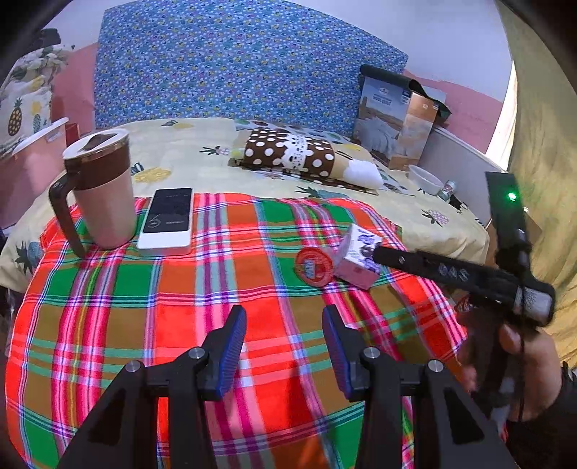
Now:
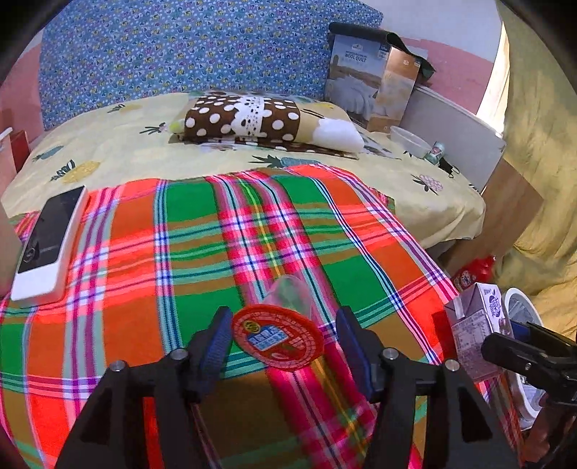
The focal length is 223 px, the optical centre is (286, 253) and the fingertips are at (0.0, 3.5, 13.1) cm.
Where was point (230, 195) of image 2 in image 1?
[301, 212]
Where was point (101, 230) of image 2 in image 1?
[219, 218]
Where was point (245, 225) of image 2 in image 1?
[310, 229]
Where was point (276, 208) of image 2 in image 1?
[326, 222]
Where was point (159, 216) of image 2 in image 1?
[261, 217]
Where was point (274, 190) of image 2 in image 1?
[324, 213]
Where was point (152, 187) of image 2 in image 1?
[248, 200]
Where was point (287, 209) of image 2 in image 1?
[331, 223]
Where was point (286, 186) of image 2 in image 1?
[330, 211]
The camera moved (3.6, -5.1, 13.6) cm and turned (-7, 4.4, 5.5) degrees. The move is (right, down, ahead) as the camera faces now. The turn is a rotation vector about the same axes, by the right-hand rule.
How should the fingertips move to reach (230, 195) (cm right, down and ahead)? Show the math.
In image 1: (301, 212)
Lens distortion: small
With the camera's turn undone = (301, 212) rotated by (7, -4.4, -5.5) degrees = (279, 183)
Shift in x = 279 - 230 = 49 px
Pixels from centre = 279 - 286 = -7 px
Depth = (focal length * move right - pixels from centre * move ahead) / shift = (223 * 3.6 - (-7) * 13.6) / 49 = (802.8 - (-95.2)) / 49 = 898 / 49 = 18.3 cm
Right of the camera ≈ -4.8 cm
Down from the camera ≈ -5.0 cm
From the fingertips = (right, down, depth) - fingertips = (-4.8, -5.0, 18.3) - (0.0, 3.5, 13.1) = (-4.8, -8.5, 5.2) cm
If I closed now, would that point be between the fingertips? no
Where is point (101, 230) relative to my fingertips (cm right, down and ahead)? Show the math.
In image 1: (219, 218)
Lens distortion: too large to triangulate
Depth ≈ 14.0 cm
Right of the camera ≈ -15.6 cm
Down from the camera ≈ -2.0 cm
From the fingertips = (right, down, depth) - fingertips = (-15.6, -2.0, 14.0) - (0.0, 3.5, 13.1) = (-15.6, -5.5, 0.9) cm
If I closed now, would that point be between the fingertips? no
